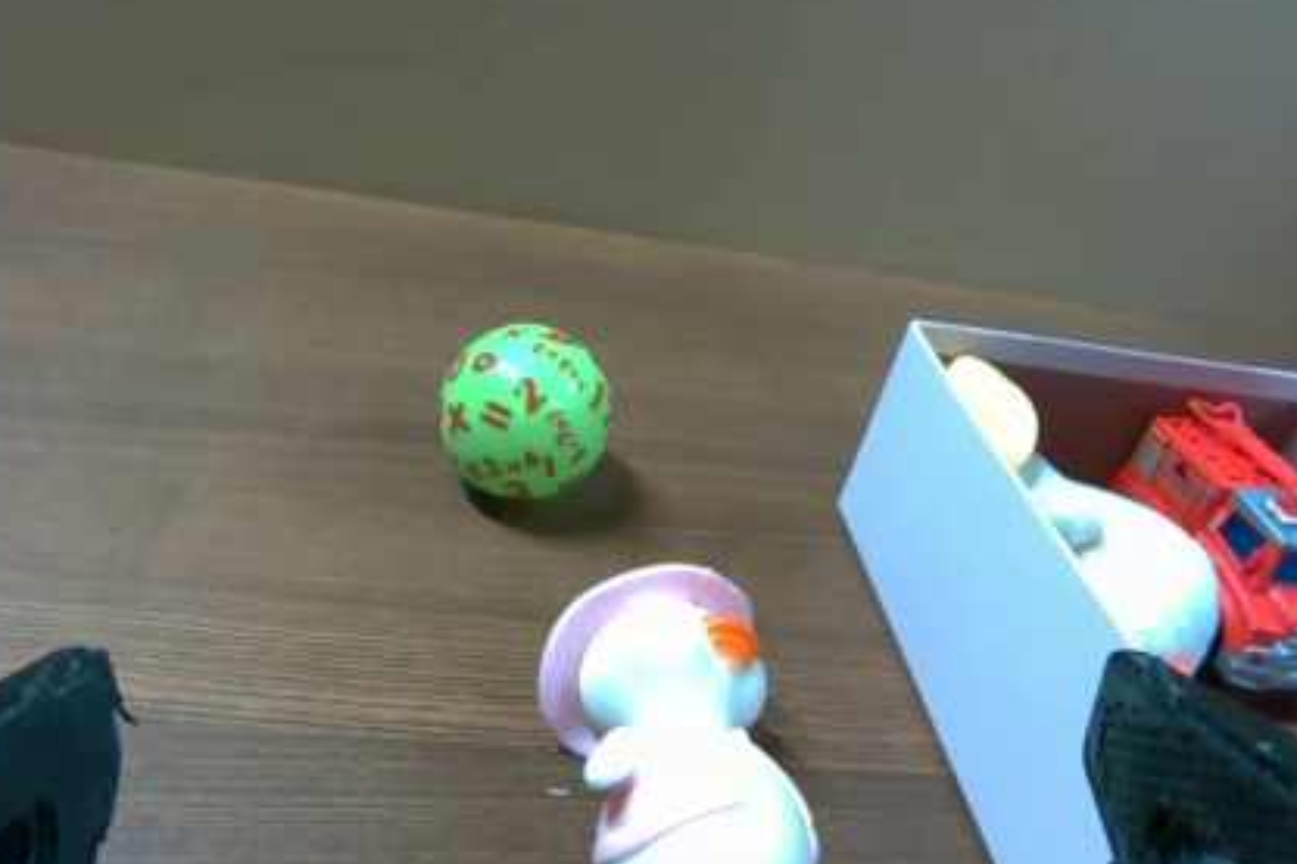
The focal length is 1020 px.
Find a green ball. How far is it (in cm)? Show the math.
Position in the image: (528, 400)
Edge pixels: (526, 325), (526, 497)
Size in the image = 497 − 325 = 172 px
Physical size ≈ 6.2 cm
Depth = focal length × physical size ÷ size in the image = 1020 × 6.2 ÷ 172 = 36.8 cm
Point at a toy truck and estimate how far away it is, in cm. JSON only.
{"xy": [1208, 475], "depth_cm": 37.8}
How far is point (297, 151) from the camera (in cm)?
57.9
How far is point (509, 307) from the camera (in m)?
0.52
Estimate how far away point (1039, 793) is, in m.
0.27
